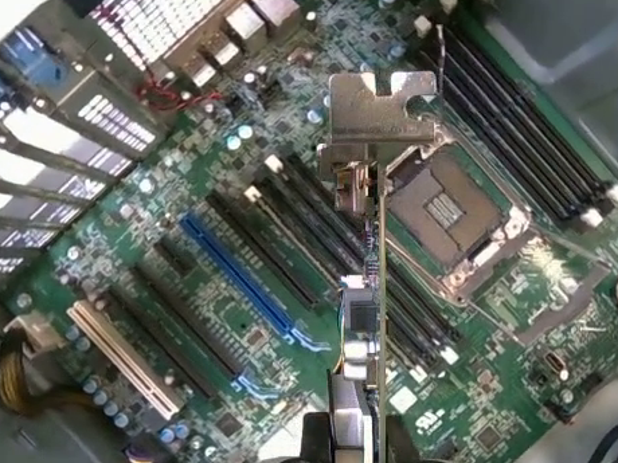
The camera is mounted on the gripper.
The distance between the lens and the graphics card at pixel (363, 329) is 14.5 centimeters.
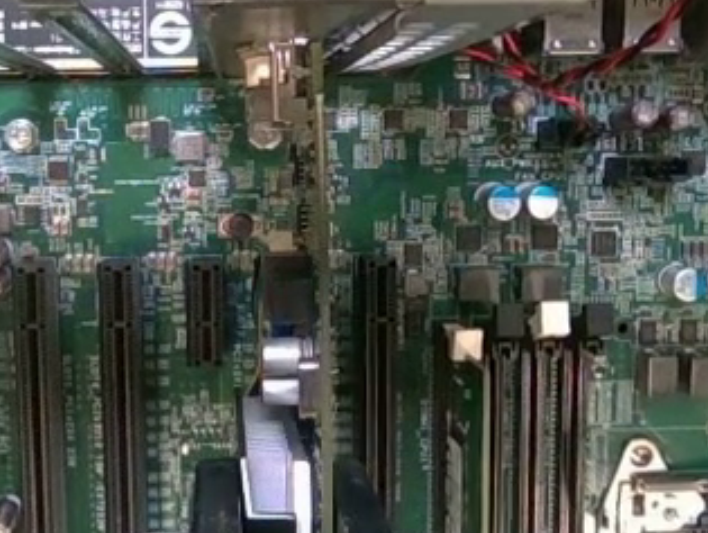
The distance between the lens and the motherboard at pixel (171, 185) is 20.9 centimeters.
